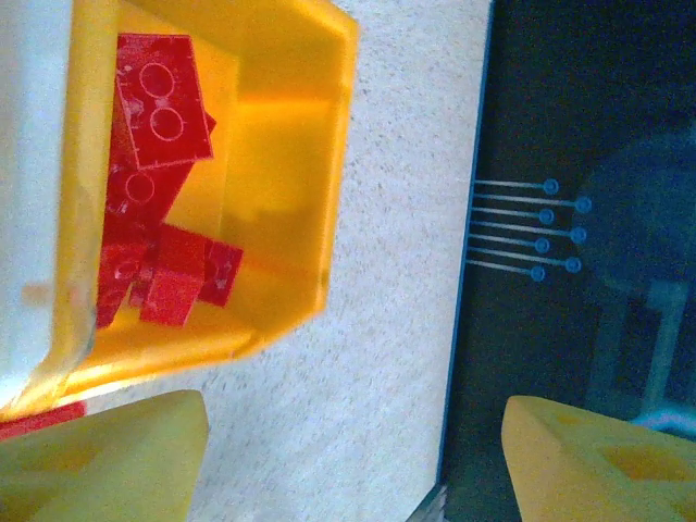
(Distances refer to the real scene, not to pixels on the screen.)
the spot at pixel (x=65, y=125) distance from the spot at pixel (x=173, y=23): 11.7 cm.
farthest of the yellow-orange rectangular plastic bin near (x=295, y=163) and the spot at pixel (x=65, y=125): The yellow-orange rectangular plastic bin near (x=295, y=163).
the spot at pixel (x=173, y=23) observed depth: 19.8 cm.
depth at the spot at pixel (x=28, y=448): 6.6 cm.
